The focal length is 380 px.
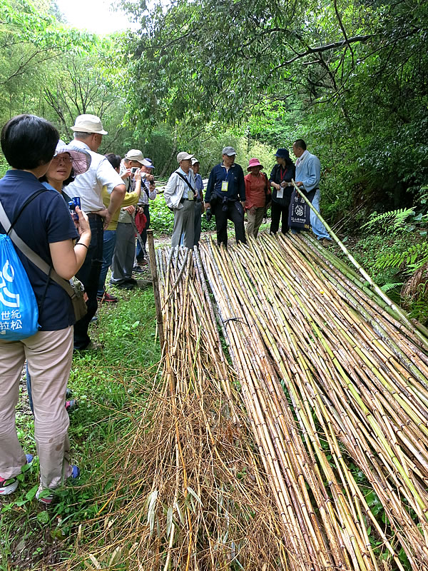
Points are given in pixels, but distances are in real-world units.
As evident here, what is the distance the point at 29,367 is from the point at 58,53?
45.2 ft

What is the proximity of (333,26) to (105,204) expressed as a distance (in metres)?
5.53

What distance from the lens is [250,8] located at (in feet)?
13.1

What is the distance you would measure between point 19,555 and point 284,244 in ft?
11.7

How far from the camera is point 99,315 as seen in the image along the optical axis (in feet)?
13.1

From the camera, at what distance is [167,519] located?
4.82ft

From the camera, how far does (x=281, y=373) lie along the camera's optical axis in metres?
2.37

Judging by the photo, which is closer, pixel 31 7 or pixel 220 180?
pixel 220 180

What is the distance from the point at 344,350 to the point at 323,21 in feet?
21.5

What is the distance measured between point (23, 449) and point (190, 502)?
119cm

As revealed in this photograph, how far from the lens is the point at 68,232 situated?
1.66 meters

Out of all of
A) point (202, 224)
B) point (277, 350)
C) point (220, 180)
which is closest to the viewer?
point (277, 350)

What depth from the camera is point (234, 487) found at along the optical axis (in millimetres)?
1631

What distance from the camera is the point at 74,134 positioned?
9.92 feet

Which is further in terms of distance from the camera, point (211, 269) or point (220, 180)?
point (220, 180)

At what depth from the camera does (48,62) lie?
12109mm

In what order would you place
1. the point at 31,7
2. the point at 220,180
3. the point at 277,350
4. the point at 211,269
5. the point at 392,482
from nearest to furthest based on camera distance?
1. the point at 392,482
2. the point at 277,350
3. the point at 211,269
4. the point at 220,180
5. the point at 31,7

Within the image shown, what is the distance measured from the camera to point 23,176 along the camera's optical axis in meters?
1.66

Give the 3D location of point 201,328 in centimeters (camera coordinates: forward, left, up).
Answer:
(295, 10, -33)

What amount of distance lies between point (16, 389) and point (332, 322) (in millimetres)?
2023

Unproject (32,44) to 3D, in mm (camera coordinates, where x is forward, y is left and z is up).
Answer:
(11219, 5344, 7086)

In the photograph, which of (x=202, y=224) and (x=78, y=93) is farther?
(x=78, y=93)

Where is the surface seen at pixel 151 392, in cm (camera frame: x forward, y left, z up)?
(234, 38, -66)
